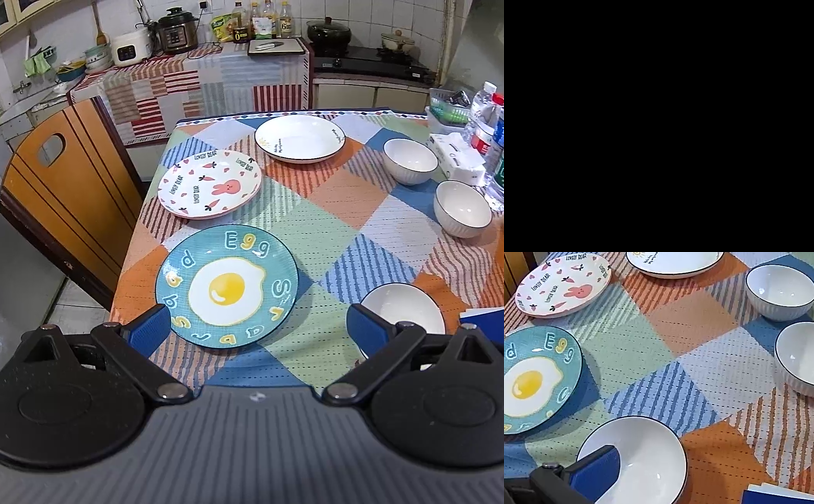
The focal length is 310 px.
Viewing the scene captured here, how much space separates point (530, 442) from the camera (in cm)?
40.0

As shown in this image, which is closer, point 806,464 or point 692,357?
point 806,464

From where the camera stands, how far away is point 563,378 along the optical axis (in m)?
0.47

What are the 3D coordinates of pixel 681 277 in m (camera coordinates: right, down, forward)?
(0.037, -0.186, 0.572)

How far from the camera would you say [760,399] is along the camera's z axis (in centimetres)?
41.8

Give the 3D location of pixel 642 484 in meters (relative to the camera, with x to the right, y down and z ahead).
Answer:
(-0.022, 0.121, 0.353)

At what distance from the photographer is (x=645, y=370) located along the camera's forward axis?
1.546 ft

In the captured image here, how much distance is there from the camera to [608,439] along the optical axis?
355 millimetres

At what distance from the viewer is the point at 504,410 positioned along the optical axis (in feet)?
1.45

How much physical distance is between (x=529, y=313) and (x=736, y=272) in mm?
406

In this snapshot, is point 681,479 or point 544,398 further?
point 544,398

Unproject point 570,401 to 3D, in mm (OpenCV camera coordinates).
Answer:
(-129, 33, 450)

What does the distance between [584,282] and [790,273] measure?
15.58 inches

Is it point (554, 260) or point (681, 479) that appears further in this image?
point (554, 260)

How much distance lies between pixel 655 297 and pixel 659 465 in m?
0.33

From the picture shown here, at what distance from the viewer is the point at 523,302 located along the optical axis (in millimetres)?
573

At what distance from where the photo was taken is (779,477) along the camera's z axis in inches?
13.68

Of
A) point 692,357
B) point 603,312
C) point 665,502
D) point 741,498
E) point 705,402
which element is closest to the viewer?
point 665,502

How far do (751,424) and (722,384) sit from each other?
7.6 centimetres

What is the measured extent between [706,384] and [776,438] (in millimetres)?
126

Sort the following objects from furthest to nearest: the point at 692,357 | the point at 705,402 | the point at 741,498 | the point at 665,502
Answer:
the point at 692,357
the point at 705,402
the point at 741,498
the point at 665,502

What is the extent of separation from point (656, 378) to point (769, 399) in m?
0.16

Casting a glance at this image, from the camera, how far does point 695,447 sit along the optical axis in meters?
0.38
